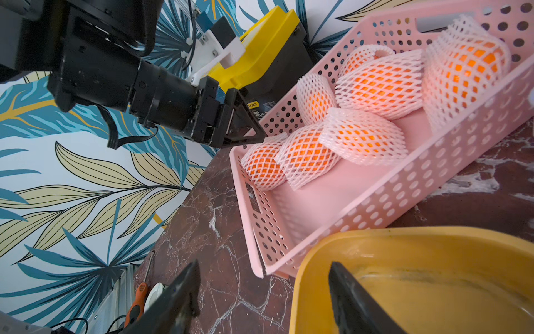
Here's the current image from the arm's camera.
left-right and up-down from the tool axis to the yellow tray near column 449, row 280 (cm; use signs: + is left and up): [-15.3, -5.9]
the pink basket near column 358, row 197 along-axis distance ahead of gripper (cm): 7.1
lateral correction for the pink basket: right
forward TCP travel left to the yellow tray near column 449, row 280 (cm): 3.6
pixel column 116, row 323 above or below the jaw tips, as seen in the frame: below
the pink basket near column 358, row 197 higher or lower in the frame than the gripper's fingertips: higher
